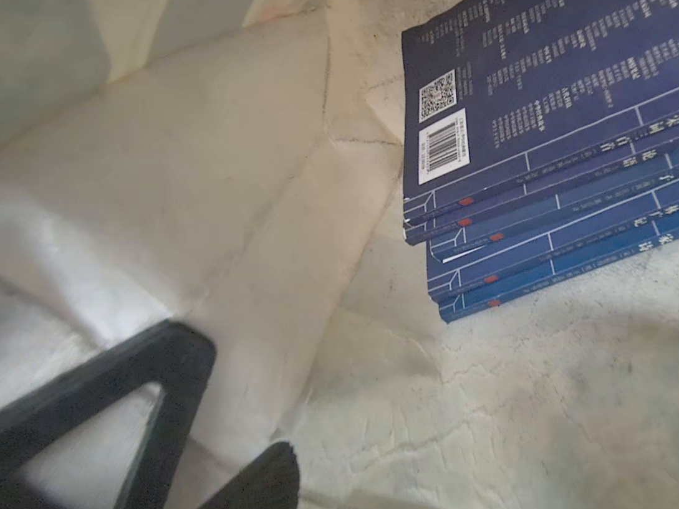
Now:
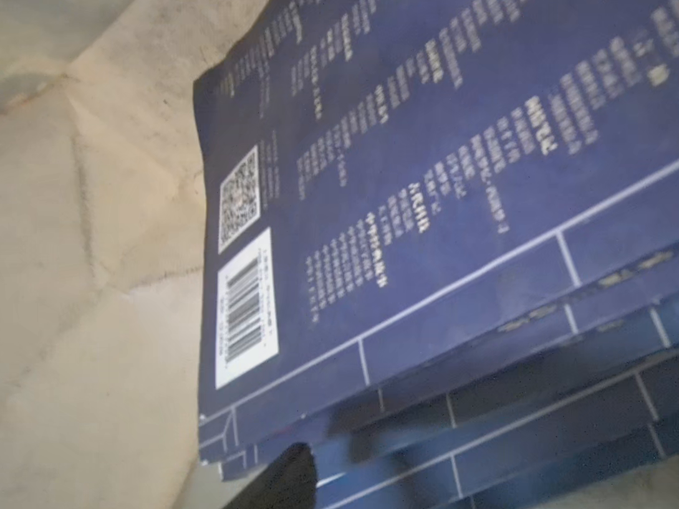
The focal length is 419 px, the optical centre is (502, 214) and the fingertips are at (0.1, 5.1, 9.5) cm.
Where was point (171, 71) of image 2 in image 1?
[390, 18]
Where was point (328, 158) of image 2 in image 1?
[510, 77]
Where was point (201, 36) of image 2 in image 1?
[420, 2]
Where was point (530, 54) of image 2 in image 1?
[631, 41]
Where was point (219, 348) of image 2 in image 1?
[421, 166]
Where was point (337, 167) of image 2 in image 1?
[516, 81]
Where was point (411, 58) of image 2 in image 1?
[567, 36]
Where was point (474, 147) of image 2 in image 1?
[599, 75]
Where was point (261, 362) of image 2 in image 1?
[456, 168]
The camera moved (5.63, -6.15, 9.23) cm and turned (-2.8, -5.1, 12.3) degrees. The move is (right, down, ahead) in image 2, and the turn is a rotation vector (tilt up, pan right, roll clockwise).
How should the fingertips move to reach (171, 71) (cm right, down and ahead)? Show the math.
Match in image 1: (390, 18)
Lens distortion: small
Without the rotation = (390, 18) rotated by (2.8, 5.1, -12.3) degrees = (386, 22)
Disparity in x = 386 - 171 = 215 px
Pixels from centre = 386 - 502 = -116 px
Depth = (focal length * move right - pixels from centre * move ahead) / disparity = (419 * 5.63 - (-116) * 9.23) / 215 = (2358.97 - (-1070.68)) / 215 = 3429.65 / 215 = 16.0 cm
Right of the camera ≈ -12.6 cm
Down from the camera ≈ -5.1 cm
Offset = (right, down, depth) - fingertips = (-12.6, -5.1, 16.0) - (0.1, 5.1, 9.5) = (-12.7, -10.2, 6.5) cm
If I closed now, would that point be between the fingertips? no
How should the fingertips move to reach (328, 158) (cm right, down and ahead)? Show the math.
Match in image 1: (510, 77)
Lens distortion: small
Without the rotation = (510, 77) rotated by (2.8, 5.1, -12.3) degrees = (515, 51)
Disparity in x = 515 - 328 = 187 px
Pixels from centre = 515 - 502 = 13 px
Depth = (focal length * move right - pixels from centre * move ahead) / disparity = (419 * 5.63 - 13 * 9.23) / 187 = (2358.97 - 119.99) / 187 = 2238.98 / 187 = 12.0 cm
Right of the camera = (x - centre x) * depth / focal length = (328 - 502) * 12.0 / 419 = -5.0 cm
Down from the camera = (y - centre y) * depth / focal length = (158 - 214) * 12.0 / 419 = -1.6 cm
Offset = (right, down, depth) - fingertips = (-5.0, -1.6, 12.0) - (0.1, 5.1, 9.5) = (-5.1, -6.7, 2.5) cm
If I closed now, would that point be between the fingertips? no
